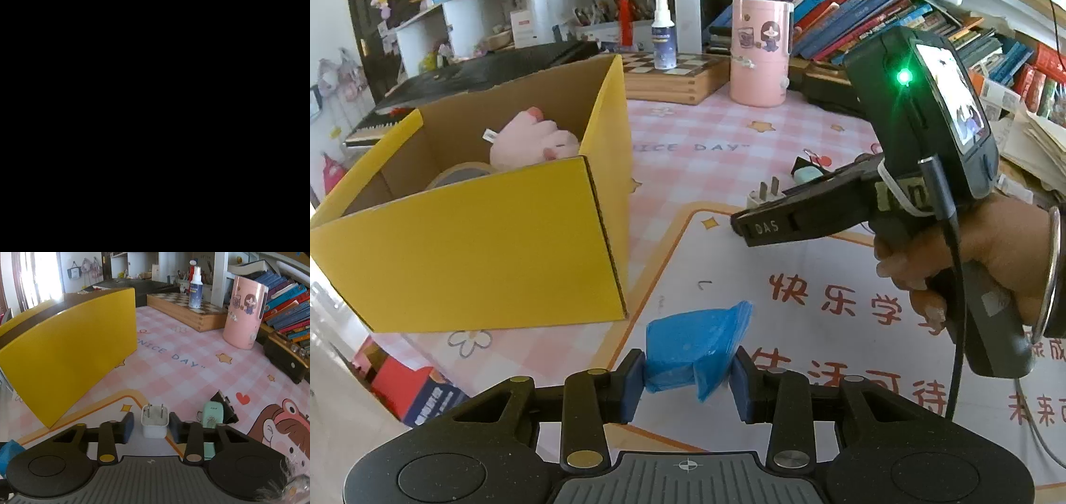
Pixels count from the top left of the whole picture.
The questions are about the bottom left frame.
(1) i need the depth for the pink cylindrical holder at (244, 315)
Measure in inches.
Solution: It's 9.8 inches away.
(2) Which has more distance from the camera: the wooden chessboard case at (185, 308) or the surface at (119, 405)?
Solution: The wooden chessboard case at (185, 308), I'd say.
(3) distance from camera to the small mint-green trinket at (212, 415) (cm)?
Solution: Depth: 15.0 centimetres.
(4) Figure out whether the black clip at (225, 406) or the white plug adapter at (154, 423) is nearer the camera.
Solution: It's the white plug adapter.
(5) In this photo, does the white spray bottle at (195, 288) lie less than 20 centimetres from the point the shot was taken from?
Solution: No
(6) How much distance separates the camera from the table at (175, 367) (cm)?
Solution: About 24.1 centimetres from the camera.
